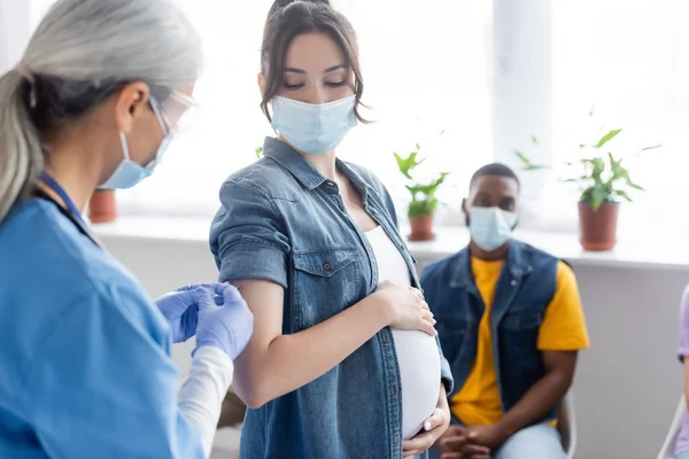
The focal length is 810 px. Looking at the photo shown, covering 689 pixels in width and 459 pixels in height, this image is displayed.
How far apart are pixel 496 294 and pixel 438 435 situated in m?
0.82

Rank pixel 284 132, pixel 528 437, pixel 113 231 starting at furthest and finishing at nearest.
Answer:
pixel 113 231
pixel 528 437
pixel 284 132

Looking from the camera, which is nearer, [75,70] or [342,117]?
[75,70]

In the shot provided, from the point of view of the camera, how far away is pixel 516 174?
2.39m

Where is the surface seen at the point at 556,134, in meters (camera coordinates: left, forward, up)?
(-0.67, 2.54, 0.30)

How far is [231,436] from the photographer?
2.87 m

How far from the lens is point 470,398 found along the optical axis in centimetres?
215

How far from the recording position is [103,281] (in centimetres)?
84

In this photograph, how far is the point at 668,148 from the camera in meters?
2.38

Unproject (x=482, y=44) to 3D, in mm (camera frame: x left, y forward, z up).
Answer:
(-441, 2574, 591)

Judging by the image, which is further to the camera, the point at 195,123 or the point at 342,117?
the point at 342,117

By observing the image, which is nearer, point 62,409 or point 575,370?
point 62,409

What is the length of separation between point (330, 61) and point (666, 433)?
168 centimetres

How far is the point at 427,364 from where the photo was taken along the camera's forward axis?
4.51 ft

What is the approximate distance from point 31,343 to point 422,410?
0.72m

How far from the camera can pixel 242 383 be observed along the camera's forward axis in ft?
3.78

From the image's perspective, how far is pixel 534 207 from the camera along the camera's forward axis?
8.60 ft

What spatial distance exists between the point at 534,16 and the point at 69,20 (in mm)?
1860

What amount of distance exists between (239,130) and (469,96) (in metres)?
0.85

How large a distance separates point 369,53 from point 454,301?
93 cm

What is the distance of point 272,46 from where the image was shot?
1.26 meters

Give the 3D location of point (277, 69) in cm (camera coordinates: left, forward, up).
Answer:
(10, 126, 25)

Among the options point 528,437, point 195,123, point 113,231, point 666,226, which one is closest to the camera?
point 195,123
